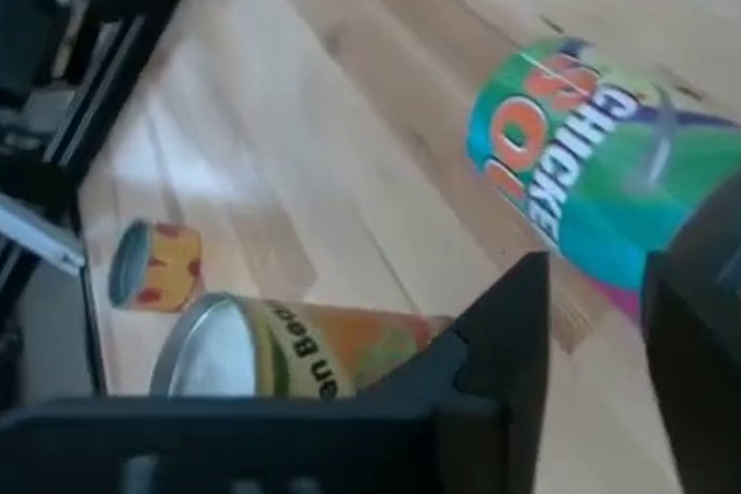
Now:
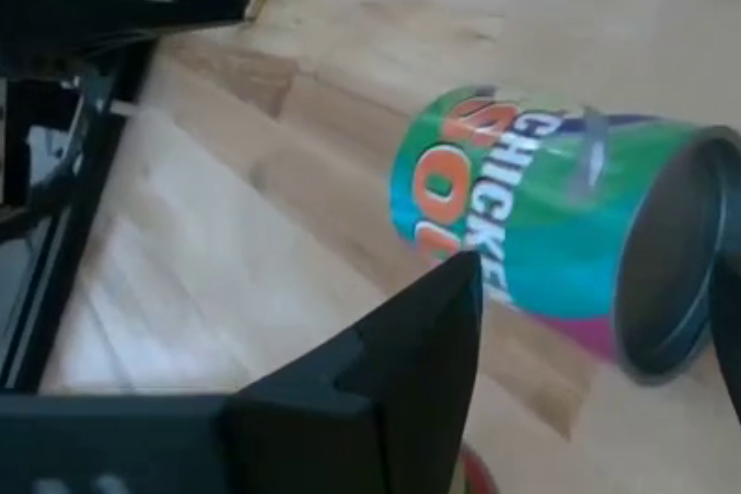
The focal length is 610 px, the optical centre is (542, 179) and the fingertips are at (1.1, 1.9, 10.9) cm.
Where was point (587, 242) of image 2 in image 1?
[637, 228]
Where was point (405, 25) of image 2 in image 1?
out of view
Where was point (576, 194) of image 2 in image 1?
[637, 183]
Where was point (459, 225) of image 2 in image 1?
[527, 175]
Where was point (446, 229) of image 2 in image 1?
[514, 174]
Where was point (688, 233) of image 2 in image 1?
[722, 231]
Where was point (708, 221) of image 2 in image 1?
out of view
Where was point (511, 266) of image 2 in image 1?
[566, 225]
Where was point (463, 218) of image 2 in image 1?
[531, 171]
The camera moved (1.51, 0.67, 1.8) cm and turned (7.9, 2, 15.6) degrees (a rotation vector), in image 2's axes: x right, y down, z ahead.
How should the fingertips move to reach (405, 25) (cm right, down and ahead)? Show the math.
Same point in image 1: out of view, so can't triangulate
Estimated depth ≈ 29.8 cm
Right of the camera = (x − centre x) × depth / focal length = (405 − 542) × 29.8 / 610 = -6.7 cm
Down from the camera = (y − centre y) × depth / focal length = (25 − 179) × 29.8 / 610 = -7.5 cm
From the fingertips = (right, down, depth) − fingertips = (-6.7, -7.5, 29.8) − (1.1, 1.9, 10.9) = (-7.8, -9.4, 18.9) cm
Between the fingers? no
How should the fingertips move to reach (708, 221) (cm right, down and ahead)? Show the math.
Same point in image 1: out of view, so can't triangulate
Estimated depth ≈ 15.9 cm
Right of the camera = (x − centre x) × depth / focal length = (708 − 542) × 15.9 / 610 = 4.3 cm
Down from the camera = (y − centre y) × depth / focal length = (221 − 179) × 15.9 / 610 = 1.1 cm
From the fingertips = (right, down, depth) − fingertips = (4.3, 1.1, 15.9) − (1.1, 1.9, 10.9) = (3.2, -0.8, 5.0) cm
Between the fingers? no
